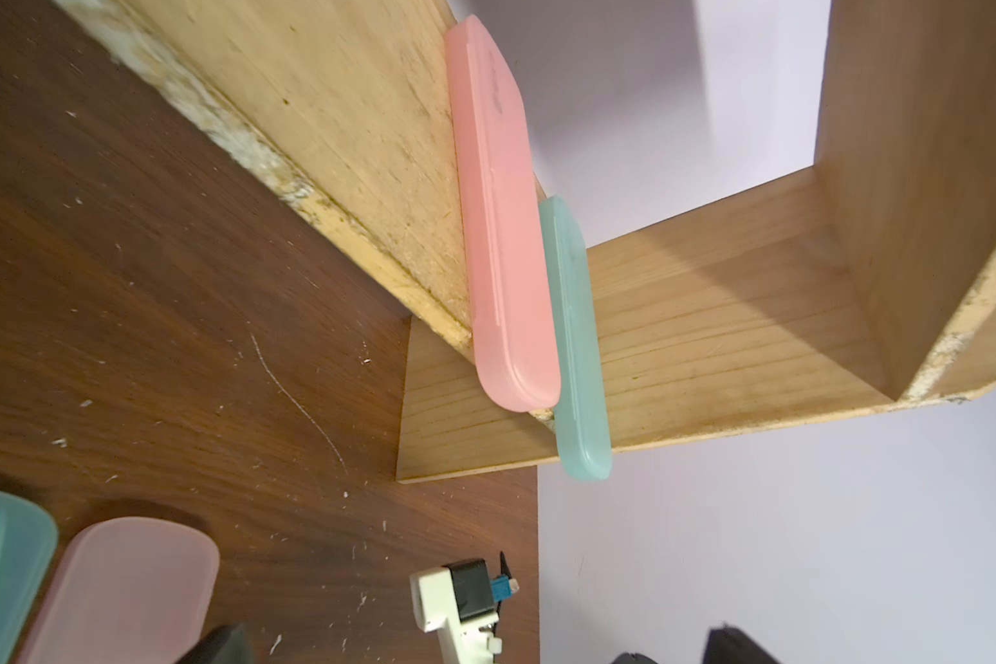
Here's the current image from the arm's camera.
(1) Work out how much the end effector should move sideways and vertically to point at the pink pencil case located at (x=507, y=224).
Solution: right: 0.3in / up: 2.2in
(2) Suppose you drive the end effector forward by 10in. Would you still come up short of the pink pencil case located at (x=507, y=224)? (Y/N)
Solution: N
